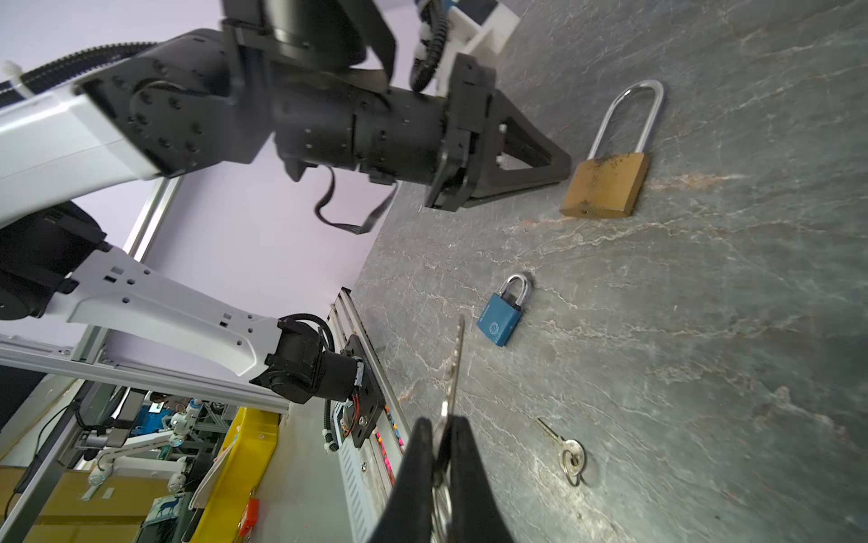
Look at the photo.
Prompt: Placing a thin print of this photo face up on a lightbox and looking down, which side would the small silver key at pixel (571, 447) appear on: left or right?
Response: right

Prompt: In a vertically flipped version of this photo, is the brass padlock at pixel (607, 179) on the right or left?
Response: right

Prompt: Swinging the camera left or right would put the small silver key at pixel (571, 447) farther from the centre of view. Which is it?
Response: left

